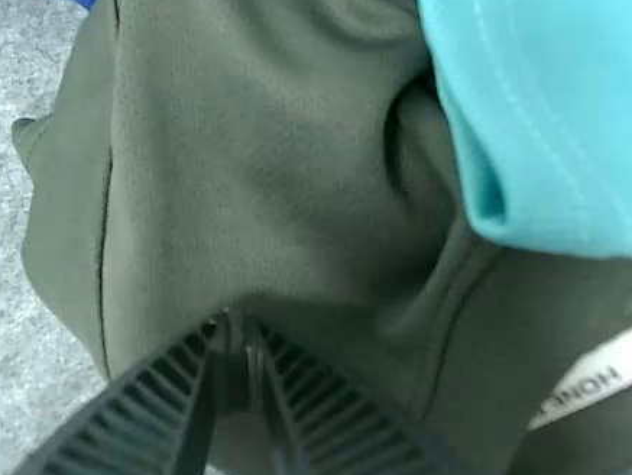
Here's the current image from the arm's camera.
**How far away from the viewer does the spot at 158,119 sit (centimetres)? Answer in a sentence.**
From the lens, the spot at 158,119 is about 11.7 centimeters away.

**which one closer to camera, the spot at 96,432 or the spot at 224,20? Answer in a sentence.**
When the spot at 96,432 and the spot at 224,20 are compared by distance to the camera, the closer is the spot at 96,432.

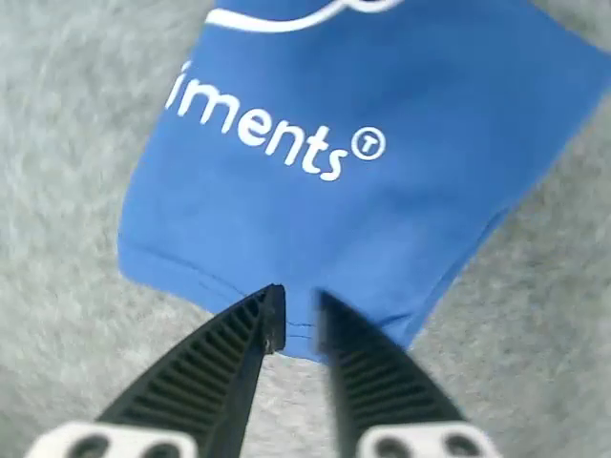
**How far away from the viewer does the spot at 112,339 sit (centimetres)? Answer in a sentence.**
From the lens, the spot at 112,339 is about 23.5 centimeters away.

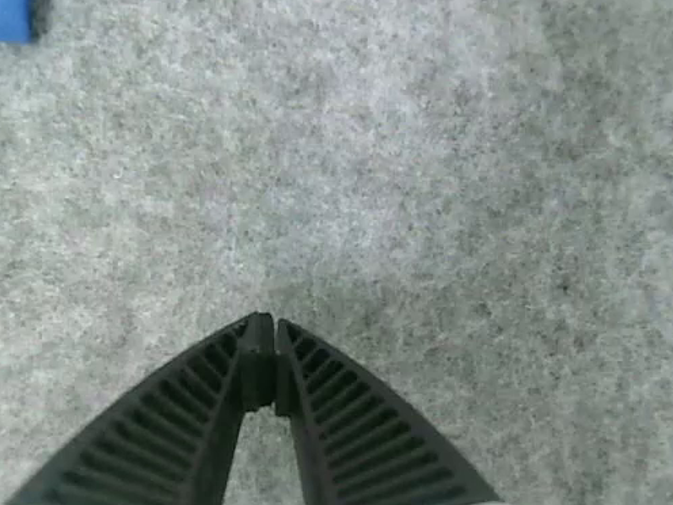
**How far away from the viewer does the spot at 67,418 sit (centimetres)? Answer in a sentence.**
From the lens, the spot at 67,418 is about 13.2 centimeters away.

